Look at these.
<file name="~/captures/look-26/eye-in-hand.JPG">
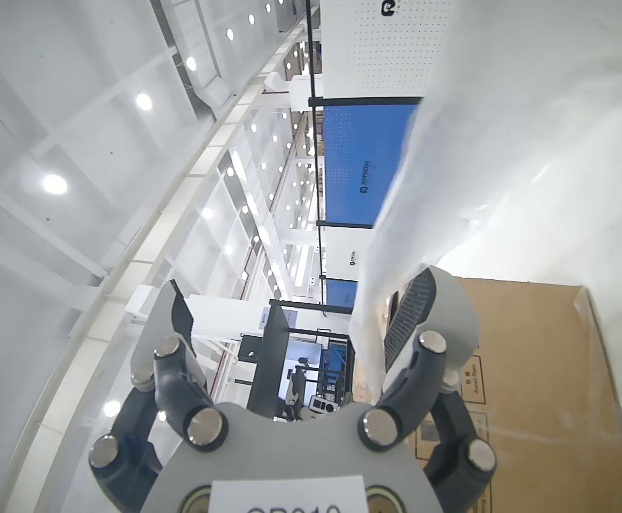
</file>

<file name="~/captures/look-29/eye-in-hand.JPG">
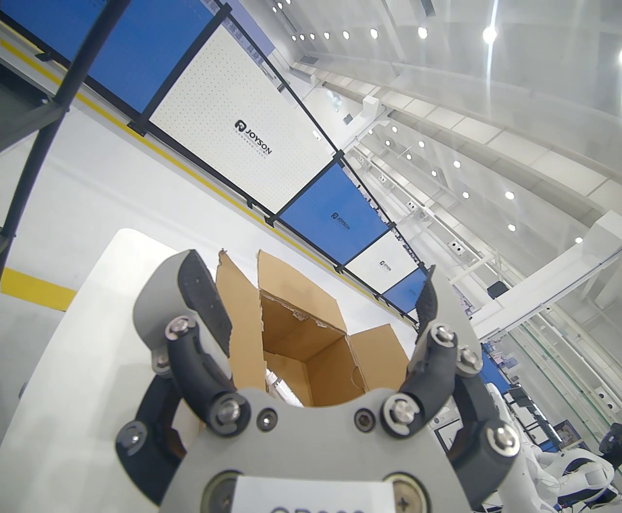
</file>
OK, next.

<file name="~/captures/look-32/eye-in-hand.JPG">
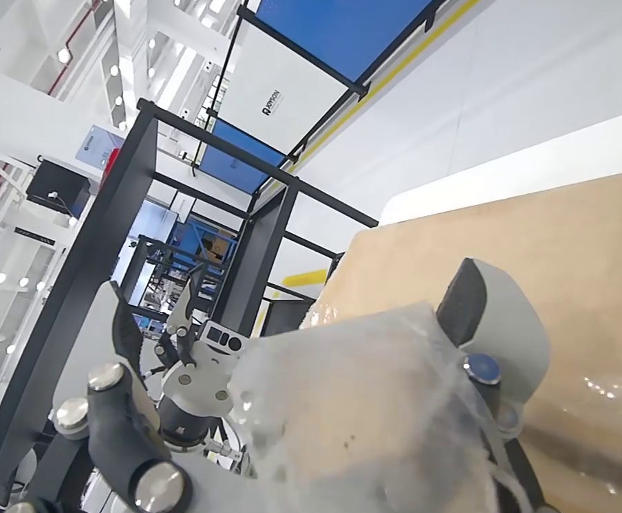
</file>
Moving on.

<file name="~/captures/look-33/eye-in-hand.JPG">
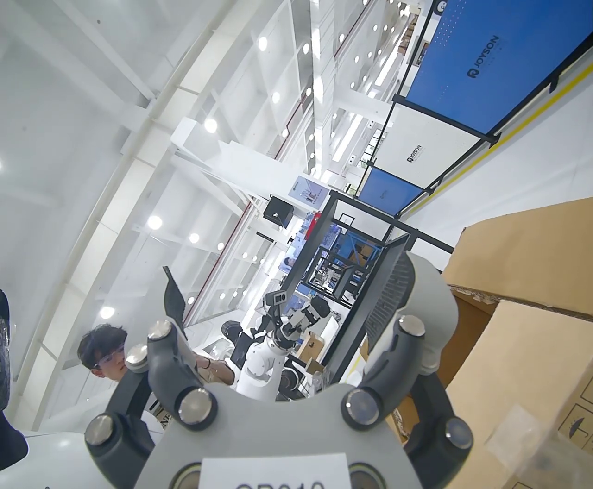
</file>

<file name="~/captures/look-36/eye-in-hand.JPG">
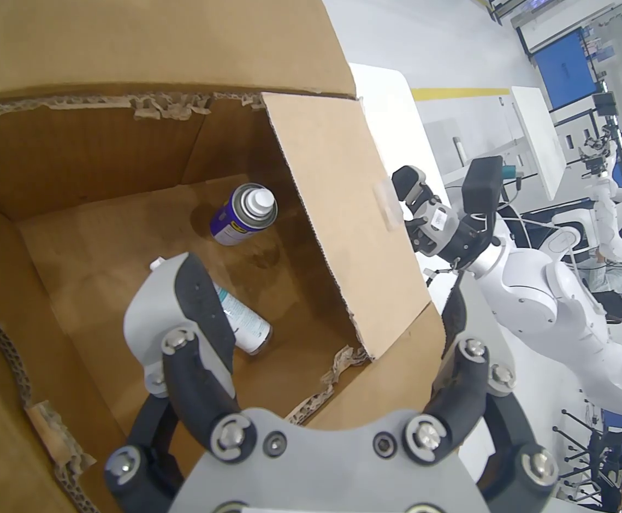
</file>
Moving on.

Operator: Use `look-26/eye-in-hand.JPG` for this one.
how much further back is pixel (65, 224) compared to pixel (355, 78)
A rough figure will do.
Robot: 0.9 m.
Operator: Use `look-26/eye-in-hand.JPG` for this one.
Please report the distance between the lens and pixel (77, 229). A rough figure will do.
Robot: 2.8 m.
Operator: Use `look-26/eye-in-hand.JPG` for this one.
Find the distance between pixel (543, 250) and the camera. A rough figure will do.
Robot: 0.2 m.
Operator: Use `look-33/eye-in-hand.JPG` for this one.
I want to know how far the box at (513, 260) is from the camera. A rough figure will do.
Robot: 0.3 m.
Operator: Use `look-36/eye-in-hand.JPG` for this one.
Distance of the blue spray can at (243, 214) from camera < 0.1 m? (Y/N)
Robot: N.
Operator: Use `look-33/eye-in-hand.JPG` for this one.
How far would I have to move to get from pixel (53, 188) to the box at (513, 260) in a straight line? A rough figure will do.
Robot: 3.6 m.
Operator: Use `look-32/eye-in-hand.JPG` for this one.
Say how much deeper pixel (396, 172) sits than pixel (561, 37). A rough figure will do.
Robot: 0.7 m.
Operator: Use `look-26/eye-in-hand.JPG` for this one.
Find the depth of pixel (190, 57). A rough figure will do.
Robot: 3.8 m.
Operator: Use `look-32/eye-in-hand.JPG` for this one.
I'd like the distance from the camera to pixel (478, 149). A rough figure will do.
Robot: 1.3 m.
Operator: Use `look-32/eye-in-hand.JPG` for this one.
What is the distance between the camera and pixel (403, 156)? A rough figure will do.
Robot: 1.8 m.
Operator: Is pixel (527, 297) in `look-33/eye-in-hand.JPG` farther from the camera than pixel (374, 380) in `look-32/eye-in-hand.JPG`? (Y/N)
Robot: Y.
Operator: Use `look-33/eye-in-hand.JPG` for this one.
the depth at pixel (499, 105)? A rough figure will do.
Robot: 1.9 m.
